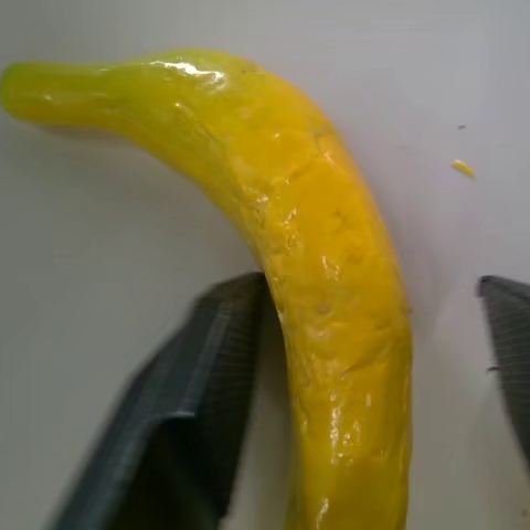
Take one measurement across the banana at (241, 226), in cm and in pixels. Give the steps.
Real span ≈ 9.5 cm
Endpoints: (131, 62), (408, 474)
Apparent span = √((408 − 131)² + (474 − 62)²) = 496 px
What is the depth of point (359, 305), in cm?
7.4
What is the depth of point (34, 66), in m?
0.094
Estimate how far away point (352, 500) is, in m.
0.068
